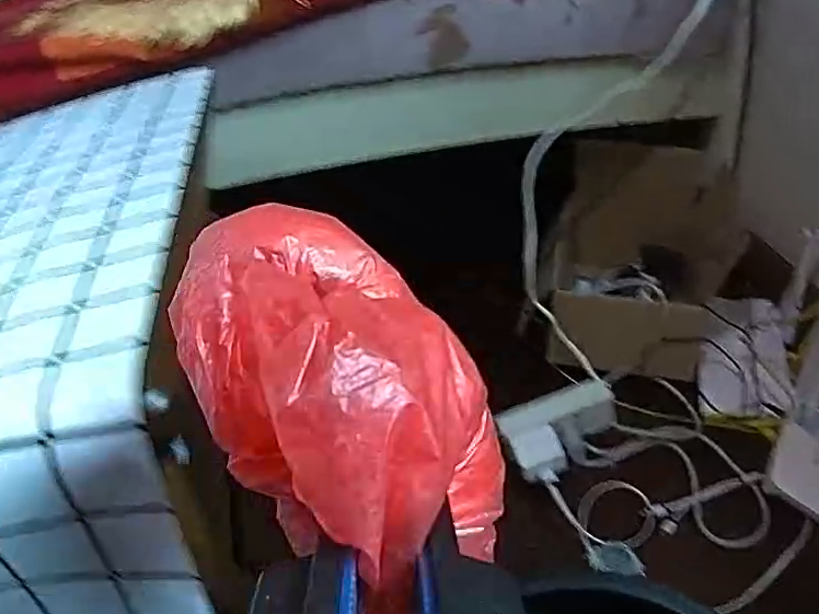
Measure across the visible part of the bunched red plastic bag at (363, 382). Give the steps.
Physical span ≈ 4.8 cm
Edges: (239, 484), (441, 319)
Span in the image = sqrt((441 - 239)^2 + (484 - 319)^2) = 261 px
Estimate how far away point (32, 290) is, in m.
0.298
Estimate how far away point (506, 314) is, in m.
0.957
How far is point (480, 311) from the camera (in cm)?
97.0
